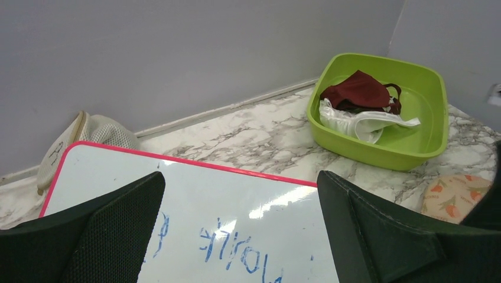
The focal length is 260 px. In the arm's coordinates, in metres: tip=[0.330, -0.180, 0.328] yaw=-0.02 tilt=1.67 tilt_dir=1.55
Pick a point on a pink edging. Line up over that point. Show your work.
Pink edging: at (277, 178)
Where the gripper would land: below the picture
Offset right in the picture ≈ 0.037 m
Offset up in the picture ≈ 0.105 m
Picture right, in the arm's axes = (cos(yaw), sin(yaw)) = (cos(-0.02), sin(-0.02)) = (1.000, -0.020)
Picture up, in the arm's axes = (-sin(yaw), cos(yaw)) = (0.020, 1.000)
Move = offset right × picture right + offset up × picture up = 0.037 × (1.000, -0.020) + 0.105 × (0.020, 1.000) = (0.039, 0.104) m
New position = tip + move = (0.330, -0.180) + (0.039, 0.104) = (0.369, -0.076) m
Distance to move = √(0.039² + 0.104²) = 0.111 m
Lined up already (within 0.02 m)? 0.111 ≥ 0.02, so no
